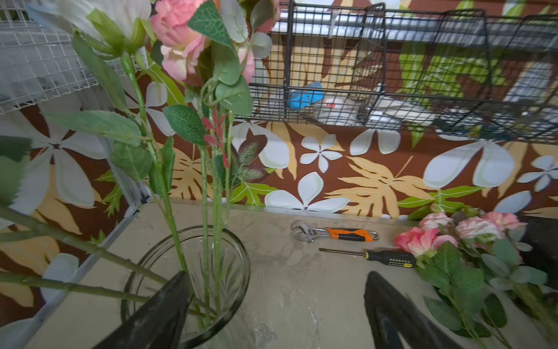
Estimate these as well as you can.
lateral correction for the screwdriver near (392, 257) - Right
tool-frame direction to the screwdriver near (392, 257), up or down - Down
